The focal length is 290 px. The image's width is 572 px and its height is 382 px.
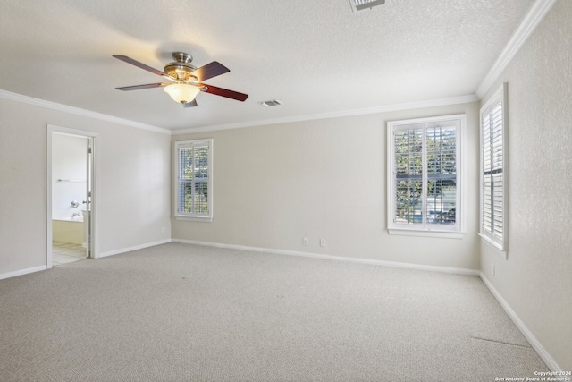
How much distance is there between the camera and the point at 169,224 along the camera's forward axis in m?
6.66

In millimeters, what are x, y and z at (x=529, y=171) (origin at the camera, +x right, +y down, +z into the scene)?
(2005, -162, 2406)

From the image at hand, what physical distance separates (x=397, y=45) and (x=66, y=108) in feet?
16.2

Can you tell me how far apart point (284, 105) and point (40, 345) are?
13.0 feet

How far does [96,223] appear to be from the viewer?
16.9 ft

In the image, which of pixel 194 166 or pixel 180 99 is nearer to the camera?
pixel 180 99

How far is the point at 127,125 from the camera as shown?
568cm

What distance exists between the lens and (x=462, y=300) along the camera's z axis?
3258 mm

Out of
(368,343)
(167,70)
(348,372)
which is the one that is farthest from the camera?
(167,70)

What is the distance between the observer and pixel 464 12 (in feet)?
7.26

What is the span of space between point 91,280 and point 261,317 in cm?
264

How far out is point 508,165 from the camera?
115 inches

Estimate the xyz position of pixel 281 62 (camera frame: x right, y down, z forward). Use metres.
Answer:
(-0.04, -1.35, 3.07)

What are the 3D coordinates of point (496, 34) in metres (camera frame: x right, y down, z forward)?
(1.82, -1.35, 2.52)

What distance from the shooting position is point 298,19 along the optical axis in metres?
2.31

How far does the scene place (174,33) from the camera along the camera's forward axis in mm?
2482

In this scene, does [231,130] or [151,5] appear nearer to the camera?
[151,5]

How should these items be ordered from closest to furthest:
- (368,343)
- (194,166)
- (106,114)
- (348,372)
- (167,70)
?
(348,372), (368,343), (167,70), (106,114), (194,166)

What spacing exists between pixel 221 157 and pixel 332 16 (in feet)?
13.9

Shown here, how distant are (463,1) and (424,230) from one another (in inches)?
124

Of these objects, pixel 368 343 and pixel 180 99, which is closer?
pixel 368 343

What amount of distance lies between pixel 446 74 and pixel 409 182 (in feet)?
5.48

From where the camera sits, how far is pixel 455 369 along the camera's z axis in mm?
2016
